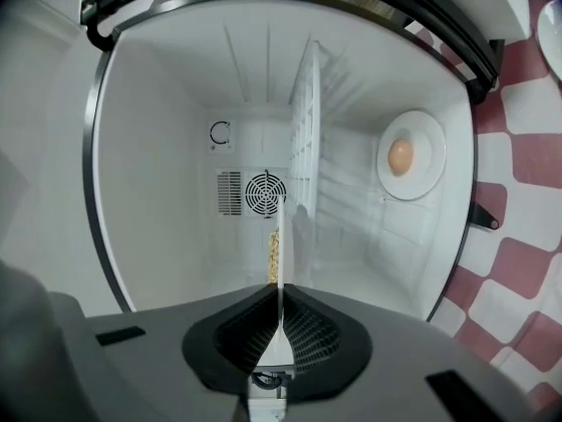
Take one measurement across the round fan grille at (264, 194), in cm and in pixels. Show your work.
True size ≈ 8.0 cm
Edges: (253, 210), (277, 177)
Apparent size = √((277 - 253)² + (210 - 177)²) = 41 px
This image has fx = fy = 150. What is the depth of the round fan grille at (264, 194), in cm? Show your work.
Depth = focal length × true size / apparent size = 150 × 8.0 / 41 = 29.3 cm
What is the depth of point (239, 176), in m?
0.288
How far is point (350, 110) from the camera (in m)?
0.238
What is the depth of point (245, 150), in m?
0.278
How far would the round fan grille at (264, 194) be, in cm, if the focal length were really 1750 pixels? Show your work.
Depth = focal length × true size / apparent size = 1750 × 8.0 / 41 = 341.5 cm
